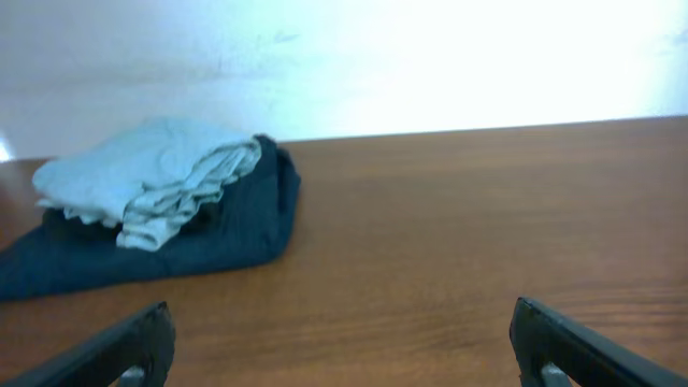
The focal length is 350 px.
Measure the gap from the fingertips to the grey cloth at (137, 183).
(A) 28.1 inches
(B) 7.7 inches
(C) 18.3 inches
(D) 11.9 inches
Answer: D
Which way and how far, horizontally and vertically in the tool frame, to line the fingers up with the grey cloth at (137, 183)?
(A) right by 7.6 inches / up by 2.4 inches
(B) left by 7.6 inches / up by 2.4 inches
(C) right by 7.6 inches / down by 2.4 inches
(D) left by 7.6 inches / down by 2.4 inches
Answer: D
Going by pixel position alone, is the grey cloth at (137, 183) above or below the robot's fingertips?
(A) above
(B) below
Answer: A
